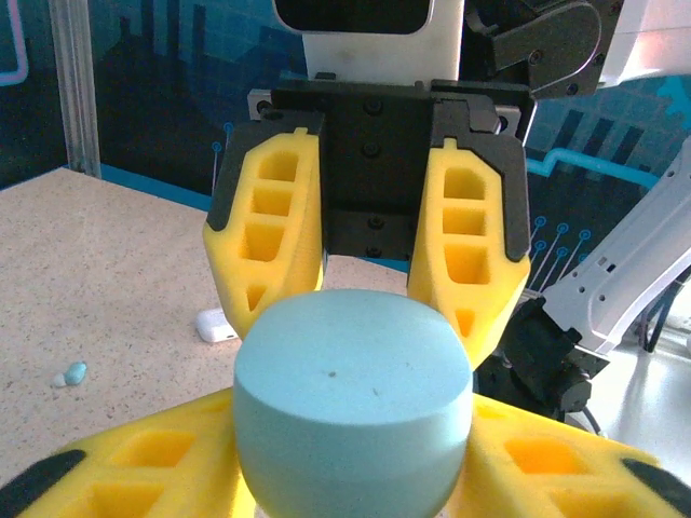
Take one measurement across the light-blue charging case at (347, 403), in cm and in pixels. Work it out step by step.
Real size ≈ 3.6 cm
Edges: (233, 403), (471, 403)
Size in the image = 471 - 233 = 238 px
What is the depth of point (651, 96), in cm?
56.1
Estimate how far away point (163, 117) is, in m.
0.724
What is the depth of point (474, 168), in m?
0.112
